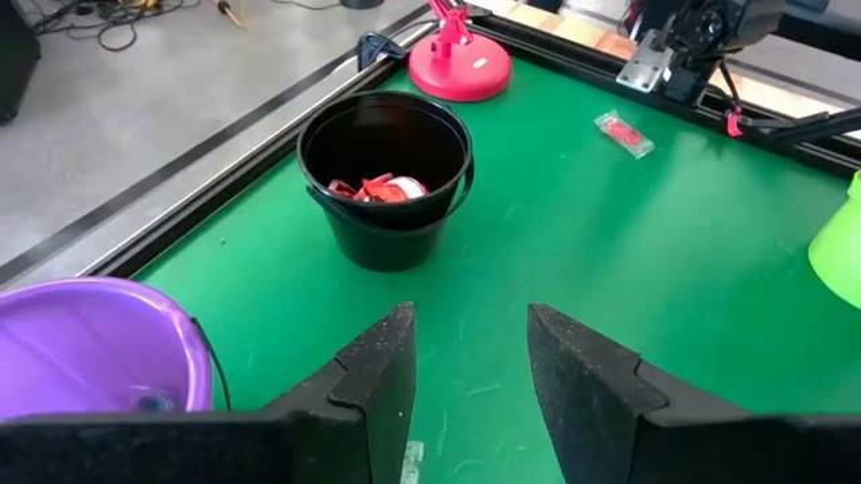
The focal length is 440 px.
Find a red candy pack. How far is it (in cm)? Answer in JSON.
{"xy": [614, 127], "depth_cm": 58.5}
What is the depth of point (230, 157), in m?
1.721
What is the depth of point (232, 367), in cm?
36.0
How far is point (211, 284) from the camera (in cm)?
40.7
